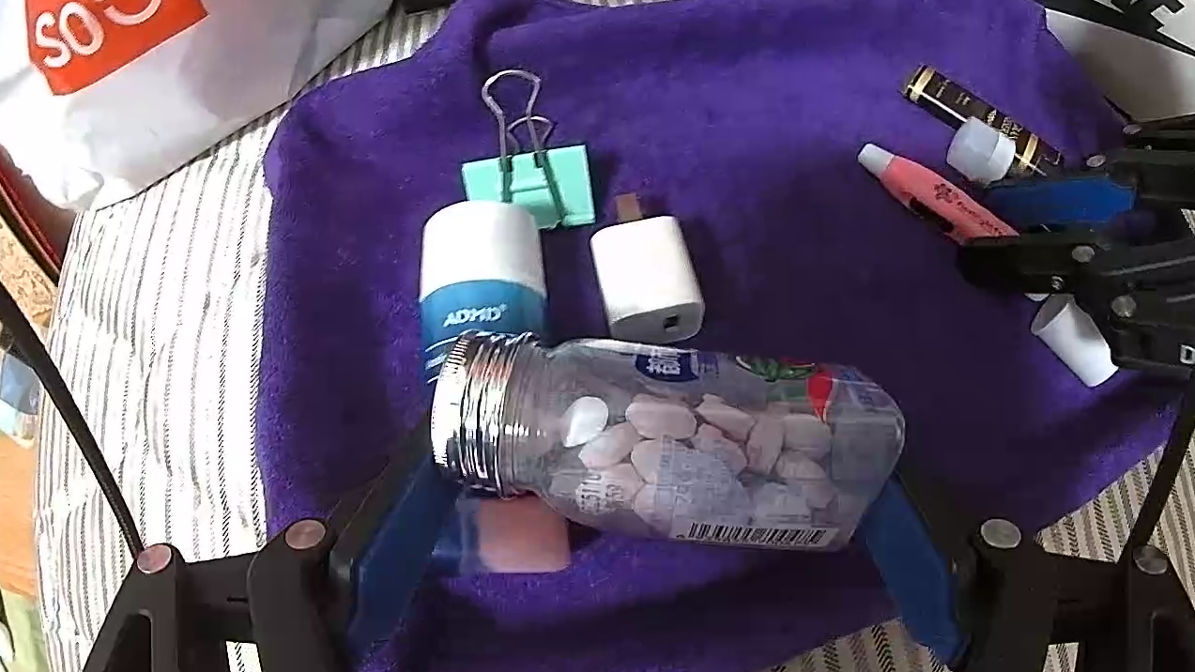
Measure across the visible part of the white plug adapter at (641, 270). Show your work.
Physical size ≈ 2.6 cm
Endpoints: (598, 281), (689, 260)
Apparent size = √((689 − 598)² + (281 − 260)²) = 93 px
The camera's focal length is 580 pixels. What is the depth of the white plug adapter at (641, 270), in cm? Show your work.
Distance = focal length × physical size / apparent size = 580 × 2.6 / 93 = 16.2 cm
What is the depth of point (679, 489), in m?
0.089
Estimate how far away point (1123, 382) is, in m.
0.163
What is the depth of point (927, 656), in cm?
13.0
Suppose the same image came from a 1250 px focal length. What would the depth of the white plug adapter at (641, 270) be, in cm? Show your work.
Distance = focal length × physical size / apparent size = 1250 × 2.6 / 93 = 34.9 cm
